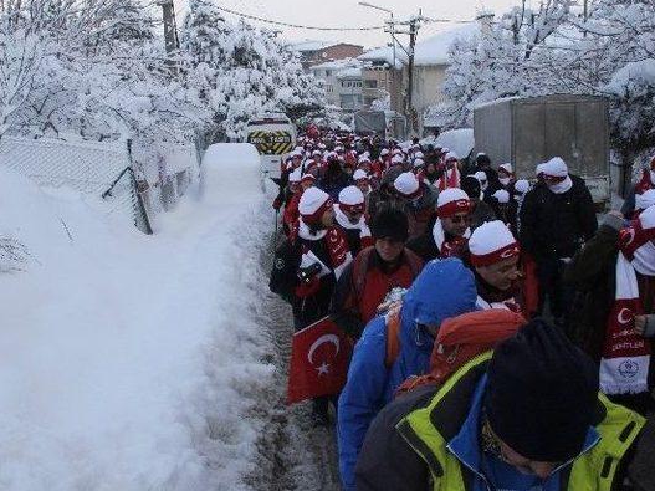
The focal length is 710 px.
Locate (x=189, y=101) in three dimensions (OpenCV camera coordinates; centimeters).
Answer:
(-326, -340, 1670)

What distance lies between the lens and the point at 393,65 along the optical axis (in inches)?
2659

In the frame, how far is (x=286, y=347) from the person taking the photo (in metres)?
7.44

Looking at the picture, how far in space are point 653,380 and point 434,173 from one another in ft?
29.9

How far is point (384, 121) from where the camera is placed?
177 feet

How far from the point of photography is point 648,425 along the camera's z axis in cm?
519

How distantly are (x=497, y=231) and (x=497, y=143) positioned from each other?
13.7 metres

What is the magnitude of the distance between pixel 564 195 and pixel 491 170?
4.46m

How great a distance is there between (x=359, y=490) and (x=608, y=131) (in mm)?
15186

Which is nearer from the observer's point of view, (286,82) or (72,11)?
(72,11)

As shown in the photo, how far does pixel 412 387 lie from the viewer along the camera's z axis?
218 cm

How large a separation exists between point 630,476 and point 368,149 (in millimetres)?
21159

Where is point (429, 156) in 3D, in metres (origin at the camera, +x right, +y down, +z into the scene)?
(2.19, -1.92, 15.29)

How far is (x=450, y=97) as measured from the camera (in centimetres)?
3461

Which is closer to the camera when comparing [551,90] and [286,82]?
[551,90]

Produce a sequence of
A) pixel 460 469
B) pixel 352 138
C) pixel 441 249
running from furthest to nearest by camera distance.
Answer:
pixel 352 138, pixel 441 249, pixel 460 469

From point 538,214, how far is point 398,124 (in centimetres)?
4725

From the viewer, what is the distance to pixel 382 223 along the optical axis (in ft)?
13.5

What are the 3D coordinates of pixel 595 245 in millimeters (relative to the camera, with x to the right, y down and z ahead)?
(1483, 0, 3946)

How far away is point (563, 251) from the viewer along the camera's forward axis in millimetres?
6714

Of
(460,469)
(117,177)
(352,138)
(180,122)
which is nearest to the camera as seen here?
(460,469)

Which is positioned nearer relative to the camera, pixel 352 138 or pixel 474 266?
pixel 474 266

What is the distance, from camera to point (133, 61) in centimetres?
1449
